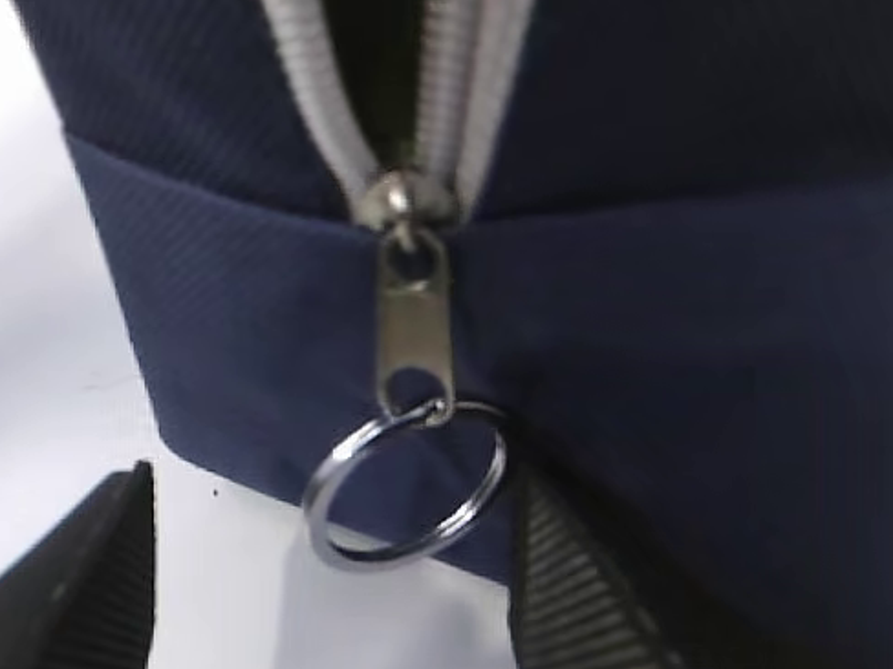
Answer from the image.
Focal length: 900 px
Question: how far left right up down to get on the zipper slider at pixel (403,205)
Reply in plain English.
Answer: 0.7 cm right and 4.9 cm up should do it.

